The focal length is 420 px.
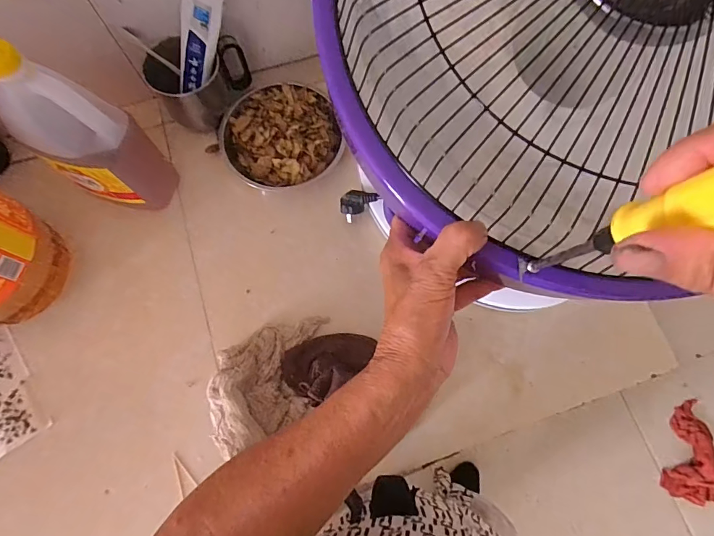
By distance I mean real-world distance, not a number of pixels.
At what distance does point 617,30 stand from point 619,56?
0.016 meters

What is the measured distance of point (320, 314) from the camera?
1.933ft

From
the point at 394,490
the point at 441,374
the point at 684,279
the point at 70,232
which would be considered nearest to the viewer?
the point at 684,279

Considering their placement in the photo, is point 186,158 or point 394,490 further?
point 186,158

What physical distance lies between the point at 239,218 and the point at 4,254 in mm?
271

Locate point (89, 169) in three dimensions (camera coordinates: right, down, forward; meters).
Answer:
(-0.336, -0.124, 0.534)

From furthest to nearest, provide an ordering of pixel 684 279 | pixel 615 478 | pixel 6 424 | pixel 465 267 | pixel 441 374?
pixel 615 478
pixel 6 424
pixel 465 267
pixel 441 374
pixel 684 279

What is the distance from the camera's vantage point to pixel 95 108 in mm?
486

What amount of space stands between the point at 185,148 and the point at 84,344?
1.037 ft

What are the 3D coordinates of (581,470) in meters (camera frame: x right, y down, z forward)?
(0.635, 0.571, 1.169)

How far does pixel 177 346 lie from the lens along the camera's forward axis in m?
0.591

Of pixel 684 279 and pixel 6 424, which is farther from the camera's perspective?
pixel 6 424

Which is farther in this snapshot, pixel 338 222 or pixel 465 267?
pixel 338 222

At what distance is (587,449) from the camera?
1179 millimetres

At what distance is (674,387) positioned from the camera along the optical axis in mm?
1201

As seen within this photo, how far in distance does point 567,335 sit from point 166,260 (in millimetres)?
582

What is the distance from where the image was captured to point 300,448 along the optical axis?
0.849ft

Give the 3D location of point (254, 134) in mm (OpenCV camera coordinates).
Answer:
(-152, -198, 625)

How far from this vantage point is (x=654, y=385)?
1205 mm

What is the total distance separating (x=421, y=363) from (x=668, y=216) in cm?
15.4

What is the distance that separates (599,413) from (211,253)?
116.9 centimetres

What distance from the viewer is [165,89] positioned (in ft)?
2.113

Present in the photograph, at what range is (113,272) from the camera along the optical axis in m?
0.615
